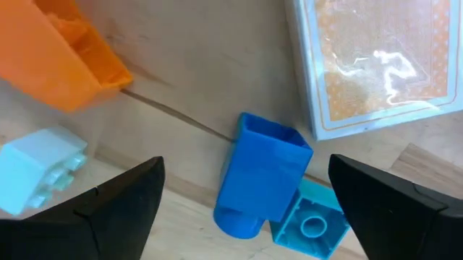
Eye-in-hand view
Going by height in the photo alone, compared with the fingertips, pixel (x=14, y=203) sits lower.
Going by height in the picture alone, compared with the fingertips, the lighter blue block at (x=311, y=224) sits lower.
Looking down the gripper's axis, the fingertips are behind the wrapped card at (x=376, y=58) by 0.005 m.
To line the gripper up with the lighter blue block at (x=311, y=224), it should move 0.032 m to the right and 0.034 m down.
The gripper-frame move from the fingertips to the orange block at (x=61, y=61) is 0.074 m to the left, 0.048 m up and 0.005 m back.
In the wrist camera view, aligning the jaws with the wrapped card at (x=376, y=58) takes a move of 0.050 m to the right and 0.049 m up.
